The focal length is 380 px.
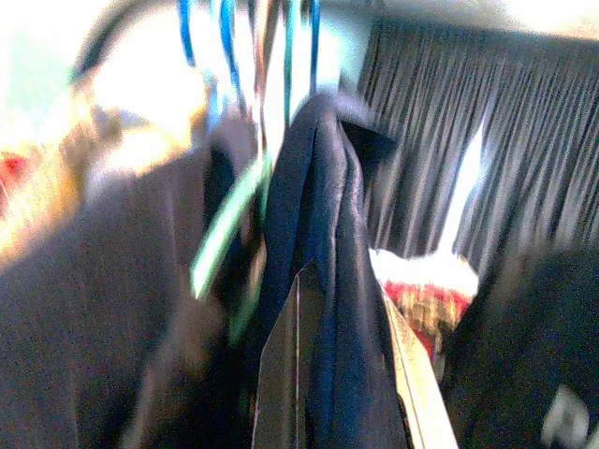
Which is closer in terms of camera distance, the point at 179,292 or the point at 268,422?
the point at 268,422

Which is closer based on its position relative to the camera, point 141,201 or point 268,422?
point 268,422

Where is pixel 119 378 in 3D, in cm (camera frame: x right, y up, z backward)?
(-3.5, -3.3, -7.5)

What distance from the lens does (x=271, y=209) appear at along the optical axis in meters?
0.113

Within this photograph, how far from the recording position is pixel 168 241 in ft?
0.298

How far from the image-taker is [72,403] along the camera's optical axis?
0.069m

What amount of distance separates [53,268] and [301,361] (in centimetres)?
4.8

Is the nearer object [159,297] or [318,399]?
[318,399]

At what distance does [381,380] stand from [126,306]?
52 mm

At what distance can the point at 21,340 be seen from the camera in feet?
0.213

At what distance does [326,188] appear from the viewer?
91 millimetres

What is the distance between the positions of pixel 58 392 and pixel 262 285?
0.191 ft

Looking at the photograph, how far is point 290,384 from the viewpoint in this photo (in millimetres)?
61

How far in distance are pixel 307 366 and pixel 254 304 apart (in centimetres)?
5.3

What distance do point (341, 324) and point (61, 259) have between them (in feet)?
0.176

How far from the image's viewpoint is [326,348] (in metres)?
0.066

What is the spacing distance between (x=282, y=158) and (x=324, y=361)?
6.6cm

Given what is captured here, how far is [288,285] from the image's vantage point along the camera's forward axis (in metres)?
0.103

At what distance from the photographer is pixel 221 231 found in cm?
10.6

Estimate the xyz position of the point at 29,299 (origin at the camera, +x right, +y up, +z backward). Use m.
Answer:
(-0.047, -0.015, -0.067)

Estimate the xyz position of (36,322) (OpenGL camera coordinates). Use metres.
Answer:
(-0.046, -0.019, -0.066)
